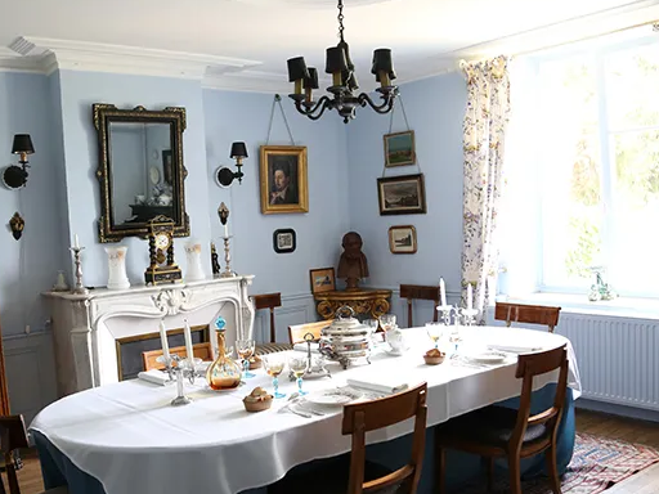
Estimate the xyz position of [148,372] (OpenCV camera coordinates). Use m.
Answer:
(-0.88, 0.61, 3.44)

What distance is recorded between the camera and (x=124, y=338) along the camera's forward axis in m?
5.05

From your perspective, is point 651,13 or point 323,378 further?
point 651,13

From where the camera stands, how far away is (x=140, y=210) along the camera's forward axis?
5263 mm

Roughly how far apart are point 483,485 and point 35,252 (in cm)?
336

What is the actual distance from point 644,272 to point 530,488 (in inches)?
86.0

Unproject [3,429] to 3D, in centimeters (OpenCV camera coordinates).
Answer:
(-114, 63, 241)

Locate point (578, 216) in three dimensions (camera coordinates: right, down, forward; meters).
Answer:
(1.91, -0.23, 5.76)

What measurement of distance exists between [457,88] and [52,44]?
3.24m

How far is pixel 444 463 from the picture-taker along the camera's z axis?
3638 mm

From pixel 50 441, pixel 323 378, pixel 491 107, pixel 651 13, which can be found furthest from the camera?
pixel 491 107

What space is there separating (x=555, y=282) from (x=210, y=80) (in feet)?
10.6

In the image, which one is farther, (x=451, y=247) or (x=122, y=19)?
(x=451, y=247)

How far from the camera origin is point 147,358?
3646mm

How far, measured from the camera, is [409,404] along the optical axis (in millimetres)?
2665

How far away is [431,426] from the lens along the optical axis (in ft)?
11.1

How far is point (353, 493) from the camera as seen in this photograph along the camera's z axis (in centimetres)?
256

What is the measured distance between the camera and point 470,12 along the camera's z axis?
4629mm

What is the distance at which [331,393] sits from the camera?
3049 mm

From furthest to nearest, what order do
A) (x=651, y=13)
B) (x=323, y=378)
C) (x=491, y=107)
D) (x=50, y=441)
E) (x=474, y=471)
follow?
1. (x=491, y=107)
2. (x=651, y=13)
3. (x=474, y=471)
4. (x=323, y=378)
5. (x=50, y=441)

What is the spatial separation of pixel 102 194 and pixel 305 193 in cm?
217

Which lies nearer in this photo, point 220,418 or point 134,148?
point 220,418

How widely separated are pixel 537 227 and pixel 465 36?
1.66m
